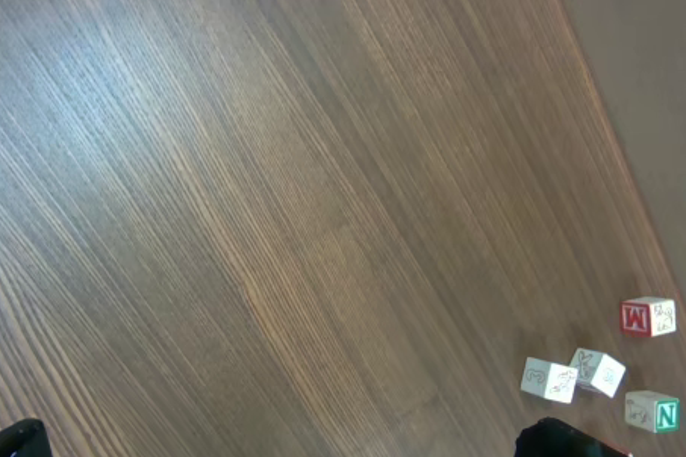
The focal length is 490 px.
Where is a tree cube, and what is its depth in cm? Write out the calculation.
Pixel: (650, 406)
Opposite edges: (652, 392), (652, 432)
Size in the image = 432 − 392 = 40 px
True size ≈ 3.6 cm
Distance = focal length × true size ÷ size in the image = 490 × 3.6 ÷ 40 = 44.1 cm
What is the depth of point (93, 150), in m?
0.330
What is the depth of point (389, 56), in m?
0.394
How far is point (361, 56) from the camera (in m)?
0.387
